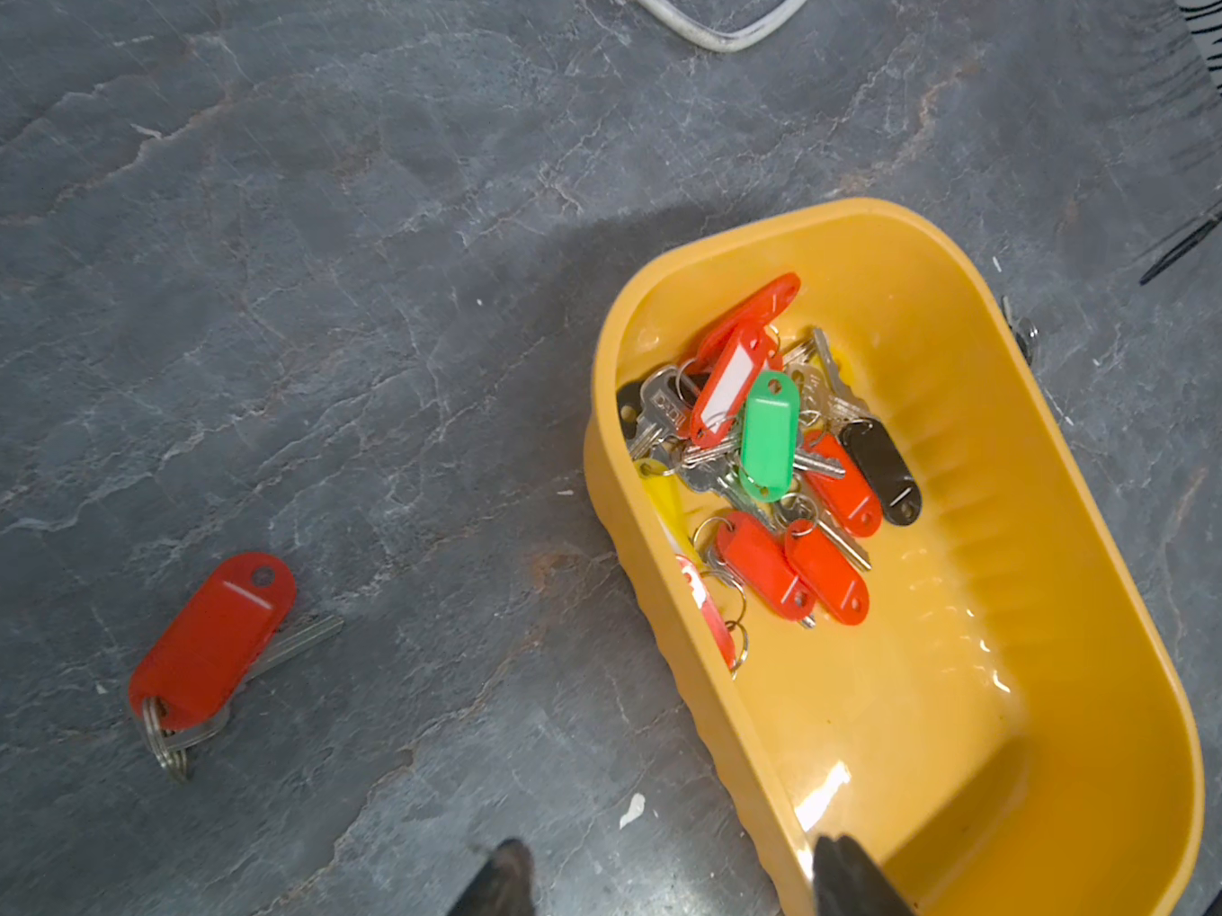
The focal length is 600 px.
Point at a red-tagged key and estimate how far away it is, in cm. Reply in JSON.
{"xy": [833, 581], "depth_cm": 24.1}
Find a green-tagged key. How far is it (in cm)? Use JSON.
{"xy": [772, 405], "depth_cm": 23.8}
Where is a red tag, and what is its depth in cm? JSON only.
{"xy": [191, 671], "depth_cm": 16.4}
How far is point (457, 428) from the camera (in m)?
0.208
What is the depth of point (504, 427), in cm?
21.4
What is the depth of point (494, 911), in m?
0.076
